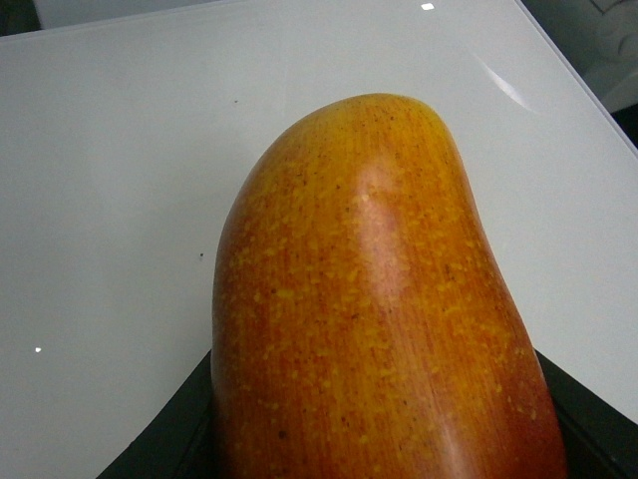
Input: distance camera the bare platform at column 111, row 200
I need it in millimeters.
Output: 154
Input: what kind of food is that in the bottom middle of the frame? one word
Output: Fruit
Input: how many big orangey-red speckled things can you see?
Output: There is one.
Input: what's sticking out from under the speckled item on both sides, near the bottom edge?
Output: Something black is underneath it, showing on both sides.
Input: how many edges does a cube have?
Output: A cube has 12 edges.
